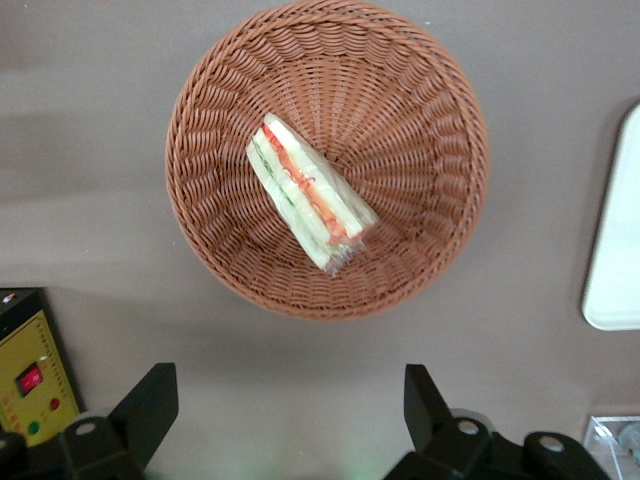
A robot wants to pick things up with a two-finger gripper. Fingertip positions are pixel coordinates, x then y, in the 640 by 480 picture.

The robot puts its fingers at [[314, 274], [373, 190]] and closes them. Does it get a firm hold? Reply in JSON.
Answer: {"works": true}

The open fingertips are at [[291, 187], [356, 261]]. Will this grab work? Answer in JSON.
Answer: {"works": true}

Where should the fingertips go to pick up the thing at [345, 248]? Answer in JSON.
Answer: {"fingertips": [[280, 248], [358, 176]]}

